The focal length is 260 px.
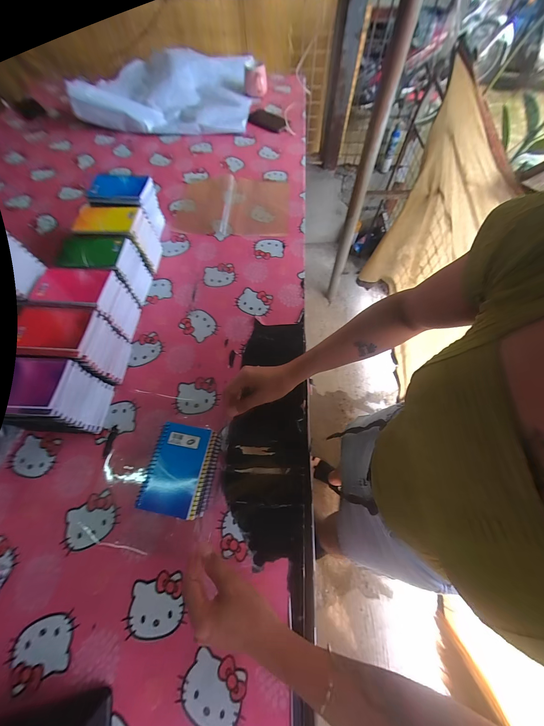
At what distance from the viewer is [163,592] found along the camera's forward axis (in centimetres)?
39.0

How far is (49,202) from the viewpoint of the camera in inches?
32.50

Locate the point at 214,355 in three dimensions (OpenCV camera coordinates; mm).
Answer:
(-123, -15, 558)

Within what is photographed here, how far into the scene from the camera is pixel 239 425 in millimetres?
491

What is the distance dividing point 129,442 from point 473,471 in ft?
1.666

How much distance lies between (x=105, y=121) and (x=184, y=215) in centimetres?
60.3

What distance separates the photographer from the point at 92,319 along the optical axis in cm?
46.2

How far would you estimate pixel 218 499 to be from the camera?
0.440 meters

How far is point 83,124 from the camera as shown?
3.344 feet

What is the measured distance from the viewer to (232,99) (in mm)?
1060

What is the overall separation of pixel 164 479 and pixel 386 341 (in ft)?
1.358

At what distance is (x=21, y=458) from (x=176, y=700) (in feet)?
1.470

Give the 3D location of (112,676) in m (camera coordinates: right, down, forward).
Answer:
(-0.215, 0.423, 0.353)

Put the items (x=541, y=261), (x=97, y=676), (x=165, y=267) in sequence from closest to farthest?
(x=541, y=261) < (x=97, y=676) < (x=165, y=267)

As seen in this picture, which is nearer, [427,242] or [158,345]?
[158,345]

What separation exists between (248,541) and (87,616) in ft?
0.817

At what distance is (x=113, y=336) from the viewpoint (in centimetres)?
51.5

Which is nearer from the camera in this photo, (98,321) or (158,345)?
(98,321)

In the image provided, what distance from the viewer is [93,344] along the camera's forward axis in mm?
464

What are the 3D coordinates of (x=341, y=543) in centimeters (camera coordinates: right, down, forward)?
(16.3, 42.1, 61.0)

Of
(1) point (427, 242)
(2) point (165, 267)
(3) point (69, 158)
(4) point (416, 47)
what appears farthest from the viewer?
(4) point (416, 47)

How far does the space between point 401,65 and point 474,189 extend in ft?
1.624

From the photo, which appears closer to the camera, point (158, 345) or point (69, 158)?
point (158, 345)
